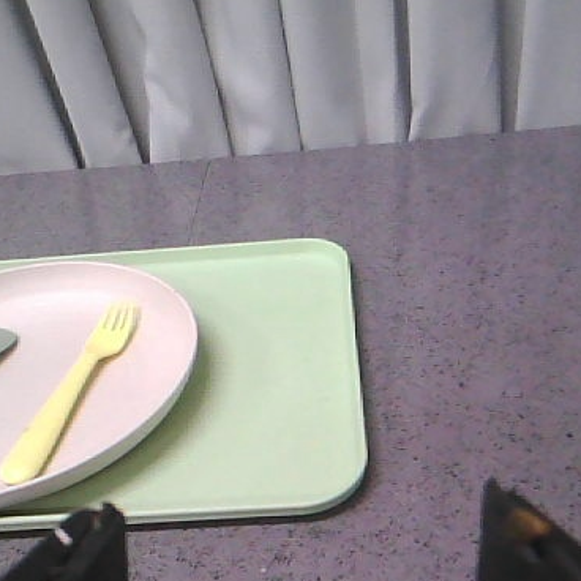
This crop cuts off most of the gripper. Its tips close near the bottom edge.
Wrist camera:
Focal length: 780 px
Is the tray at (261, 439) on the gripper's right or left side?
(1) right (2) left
(2)
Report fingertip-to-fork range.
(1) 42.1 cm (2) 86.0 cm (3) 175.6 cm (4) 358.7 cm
(1)
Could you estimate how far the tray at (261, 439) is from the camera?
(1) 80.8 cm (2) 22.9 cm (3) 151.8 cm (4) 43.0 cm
(4)
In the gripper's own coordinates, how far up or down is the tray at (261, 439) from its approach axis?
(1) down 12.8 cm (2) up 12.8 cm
(1)
